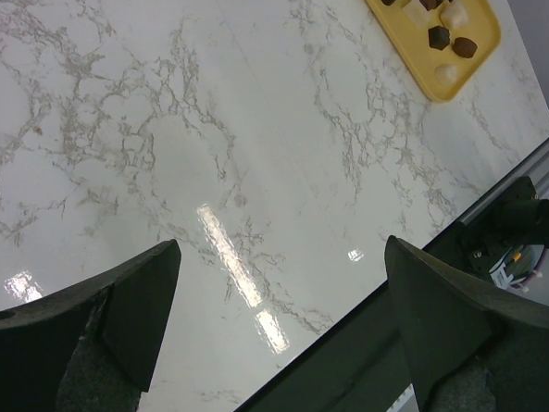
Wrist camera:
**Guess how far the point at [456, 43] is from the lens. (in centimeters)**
50.4

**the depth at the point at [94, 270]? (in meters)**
0.300

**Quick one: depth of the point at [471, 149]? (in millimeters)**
520

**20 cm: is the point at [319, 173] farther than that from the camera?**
yep

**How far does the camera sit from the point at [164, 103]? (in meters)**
0.334

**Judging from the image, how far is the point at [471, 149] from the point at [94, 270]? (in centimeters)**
50.7

